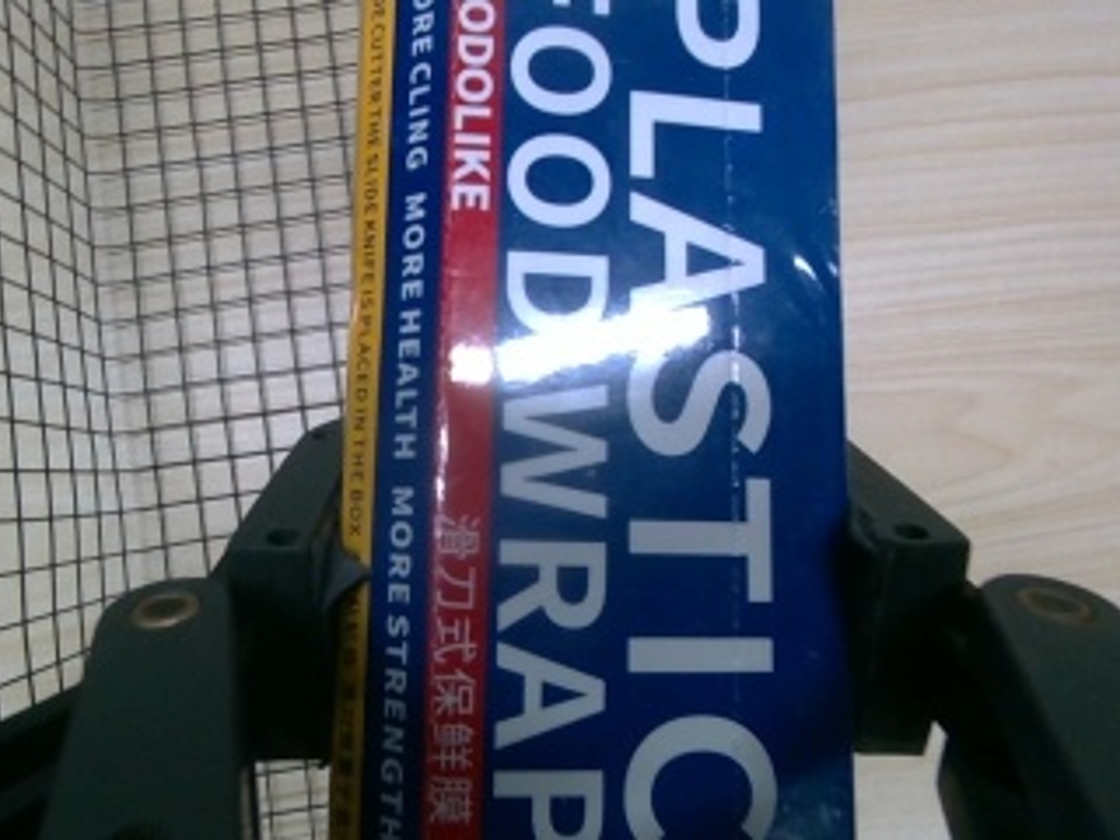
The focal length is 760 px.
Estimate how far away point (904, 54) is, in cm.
27.1
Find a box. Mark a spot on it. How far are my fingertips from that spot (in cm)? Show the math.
Where the fingertips would meet: at (555, 470), depth ≈ 11.4 cm
Box: at (596, 694), depth ≈ 7.3 cm
Ahead = object depth − fingertip depth = 7.3 − 11.4 = -4.1 cm
Right of the fingertips ≈ 0.1 cm
Down from the fingertips ≈ 1.9 cm
Distance = √(ahead² + right² + down²) = √((-4.1)² + 0.1² + 1.9²) = 4.5 cm
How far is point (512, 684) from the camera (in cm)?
7.2
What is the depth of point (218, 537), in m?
0.26
